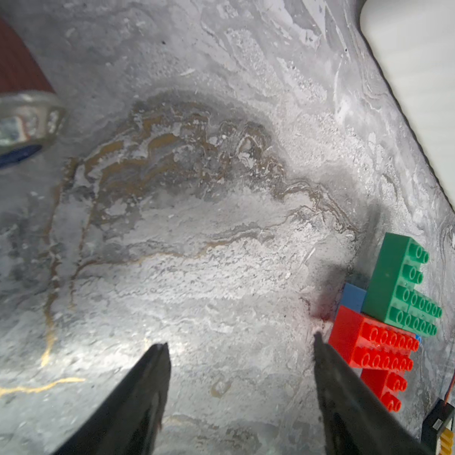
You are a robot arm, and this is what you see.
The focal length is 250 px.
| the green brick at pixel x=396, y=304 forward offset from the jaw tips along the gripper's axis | 8 centimetres |
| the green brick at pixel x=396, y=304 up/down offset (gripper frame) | down by 6 centimetres |
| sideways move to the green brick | right by 12 centimetres |
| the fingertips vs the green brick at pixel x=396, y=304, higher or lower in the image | lower |
